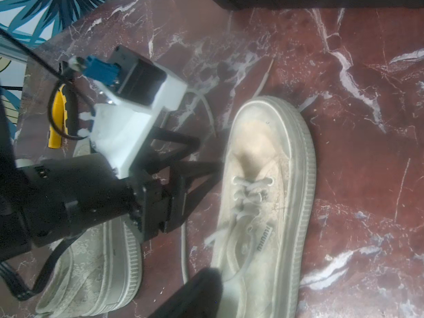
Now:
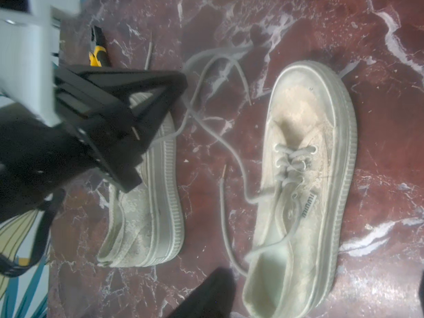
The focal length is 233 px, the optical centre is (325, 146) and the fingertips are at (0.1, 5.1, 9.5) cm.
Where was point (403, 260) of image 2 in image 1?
[362, 291]
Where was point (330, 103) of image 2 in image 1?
[285, 136]
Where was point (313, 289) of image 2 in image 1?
out of view
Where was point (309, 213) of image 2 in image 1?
[264, 246]
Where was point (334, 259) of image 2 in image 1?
[295, 293]
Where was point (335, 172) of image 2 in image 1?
[292, 203]
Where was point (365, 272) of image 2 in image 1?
[326, 306]
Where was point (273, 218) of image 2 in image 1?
[225, 253]
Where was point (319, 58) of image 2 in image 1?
[280, 93]
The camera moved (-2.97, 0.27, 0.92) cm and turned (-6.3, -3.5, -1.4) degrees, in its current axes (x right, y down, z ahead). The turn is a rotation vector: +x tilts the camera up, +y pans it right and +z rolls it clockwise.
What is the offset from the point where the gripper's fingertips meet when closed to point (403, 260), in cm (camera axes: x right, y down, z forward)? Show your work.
Match in image 1: (362, 291)
Lens distortion: small
With the camera's turn undone = (362, 291) rotated by (6.3, 3.5, 1.4) degrees = (371, 260)
Shift in x = 371 - 403 = -32 px
Pixels from centre = 371 - 325 = 46 px
Depth = (focal length * move right - pixels from centre * move ahead) / shift = (233 * (-2.97) - 46 * 0.92) / (-32) = (-692.01 - 42.32) / (-32) = -734.33 / (-32) = 22.9 cm
Right of the camera ~ 7.7 cm
Down from the camera ~ 10.5 cm
From the fingertips = (right, down, depth) - fingertips = (7.7, 10.5, 22.9) - (0.1, 5.1, 9.5) = (7.6, 5.4, 13.4) cm
Is that point where the fingertips would close? no
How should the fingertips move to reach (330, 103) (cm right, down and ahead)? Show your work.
Match in image 1: (285, 136)
Lens distortion: small
With the camera's turn undone = (285, 136) rotated by (6.3, 3.5, 1.4) degrees = (300, 109)
Shift in x = 300 - 330 = -30 px
Pixels from centre = 300 - 325 = -25 px
Depth = (focal length * move right - pixels from centre * move ahead) / shift = (233 * (-2.97) - (-25) * 0.92) / (-30) = (-692.01 - (-23)) / (-30) = -669.01 / (-30) = 22.3 cm
Right of the camera ~ 0.5 cm
Down from the camera ~ -3.8 cm
From the fingertips = (right, down, depth) - fingertips = (0.5, -3.8, 22.3) - (0.1, 5.1, 9.5) = (0.4, -8.9, 12.8) cm
Is that point where the fingertips would close? no
